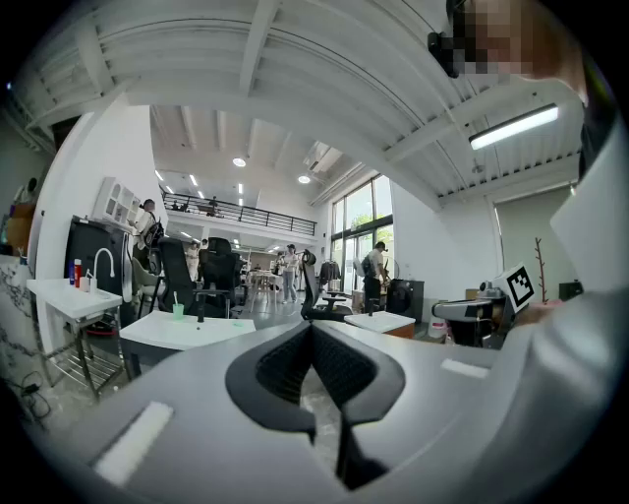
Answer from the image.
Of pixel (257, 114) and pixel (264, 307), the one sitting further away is pixel (264, 307).
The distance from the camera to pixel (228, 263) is 1.48 meters.
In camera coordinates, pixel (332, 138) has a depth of 1.43 meters.
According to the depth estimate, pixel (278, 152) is 5.76 meters from the camera.
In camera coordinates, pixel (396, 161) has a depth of 1.69 meters.
